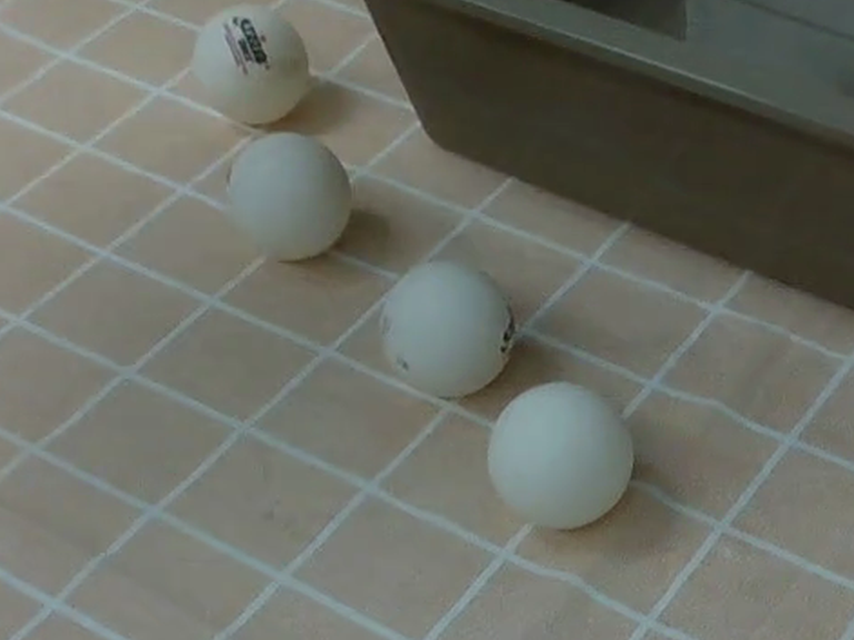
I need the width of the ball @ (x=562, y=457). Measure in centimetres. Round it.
4 centimetres
